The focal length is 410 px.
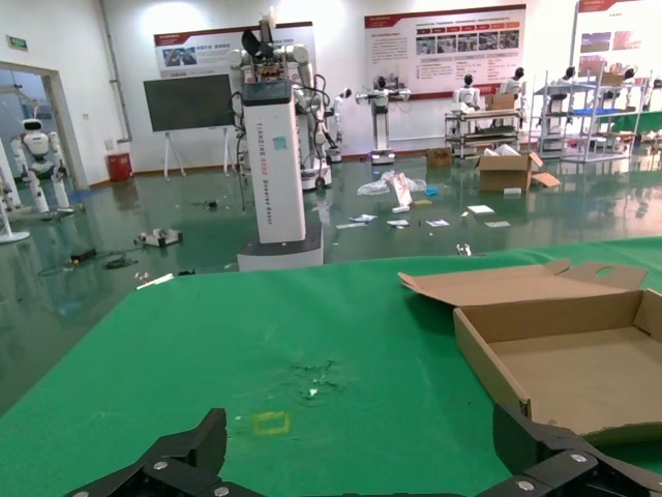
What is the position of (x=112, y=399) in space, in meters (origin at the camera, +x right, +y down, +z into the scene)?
(-0.254, 0.179, 0.473)

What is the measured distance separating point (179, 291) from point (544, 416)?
599 millimetres

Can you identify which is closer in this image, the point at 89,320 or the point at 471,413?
the point at 471,413

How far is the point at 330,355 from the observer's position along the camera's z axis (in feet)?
1.72

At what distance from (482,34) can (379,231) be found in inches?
168.98

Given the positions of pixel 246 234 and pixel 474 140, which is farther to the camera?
pixel 474 140

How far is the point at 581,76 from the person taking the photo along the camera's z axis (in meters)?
5.56

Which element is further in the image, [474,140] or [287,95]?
[474,140]

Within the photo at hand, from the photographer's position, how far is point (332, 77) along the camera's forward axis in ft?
20.16

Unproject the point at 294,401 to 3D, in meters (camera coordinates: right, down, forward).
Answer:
(-0.037, 0.171, 0.447)

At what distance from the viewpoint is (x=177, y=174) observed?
6.47 m

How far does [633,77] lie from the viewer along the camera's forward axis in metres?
5.14

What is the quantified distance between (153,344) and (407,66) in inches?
251.86

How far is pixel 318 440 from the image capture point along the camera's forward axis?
1.285ft

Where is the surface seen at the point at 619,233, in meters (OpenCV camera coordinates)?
(2.108, -0.094, 2.910)

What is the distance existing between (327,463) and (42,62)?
6551 mm

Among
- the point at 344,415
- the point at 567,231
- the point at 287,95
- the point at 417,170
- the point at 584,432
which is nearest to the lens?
the point at 584,432

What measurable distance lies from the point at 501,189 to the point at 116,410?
4417 mm

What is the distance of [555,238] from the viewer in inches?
114.35

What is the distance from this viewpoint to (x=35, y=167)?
14.569 feet

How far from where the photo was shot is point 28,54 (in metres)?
4.97

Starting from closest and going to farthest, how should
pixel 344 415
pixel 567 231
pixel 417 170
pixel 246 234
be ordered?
pixel 344 415 < pixel 567 231 < pixel 246 234 < pixel 417 170

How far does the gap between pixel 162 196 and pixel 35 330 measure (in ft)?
10.64
